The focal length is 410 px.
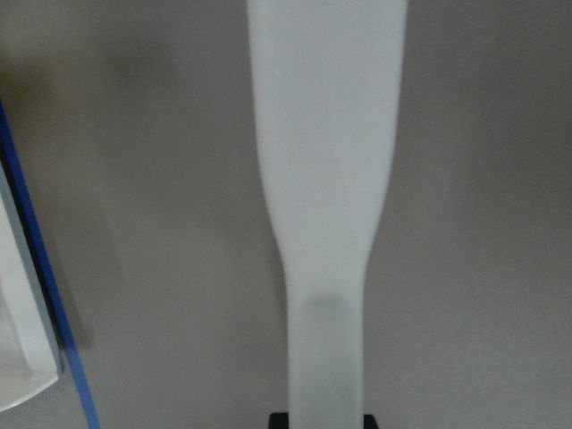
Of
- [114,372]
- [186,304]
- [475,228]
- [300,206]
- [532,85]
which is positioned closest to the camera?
[300,206]

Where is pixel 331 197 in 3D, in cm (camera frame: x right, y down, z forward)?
(1.5, -0.6, 14.3)

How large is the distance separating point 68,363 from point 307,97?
25.7 cm

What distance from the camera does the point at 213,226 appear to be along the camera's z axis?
24.3 cm

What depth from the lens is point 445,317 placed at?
238 millimetres

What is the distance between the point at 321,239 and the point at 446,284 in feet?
0.399

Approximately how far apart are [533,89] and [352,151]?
12.0 centimetres

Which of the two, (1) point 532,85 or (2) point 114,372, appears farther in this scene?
(2) point 114,372

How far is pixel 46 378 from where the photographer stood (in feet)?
0.932

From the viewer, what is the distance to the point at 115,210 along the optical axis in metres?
0.248

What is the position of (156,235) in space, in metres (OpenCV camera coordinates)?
(-0.078, 0.013, 0.249)

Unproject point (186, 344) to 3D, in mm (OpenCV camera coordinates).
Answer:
(-65, 85, 267)

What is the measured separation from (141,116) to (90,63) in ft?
0.129

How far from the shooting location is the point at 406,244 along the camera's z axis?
0.230 m

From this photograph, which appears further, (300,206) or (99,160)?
(99,160)

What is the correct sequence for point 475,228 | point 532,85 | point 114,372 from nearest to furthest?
point 532,85 → point 475,228 → point 114,372

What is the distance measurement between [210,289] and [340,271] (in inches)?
5.06

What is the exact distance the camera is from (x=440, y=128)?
0.212 m

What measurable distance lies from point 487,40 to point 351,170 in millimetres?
114

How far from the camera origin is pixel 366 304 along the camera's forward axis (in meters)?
0.243

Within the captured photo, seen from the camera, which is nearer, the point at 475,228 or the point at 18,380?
the point at 475,228

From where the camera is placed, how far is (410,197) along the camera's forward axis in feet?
0.731

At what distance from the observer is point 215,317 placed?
0.259m
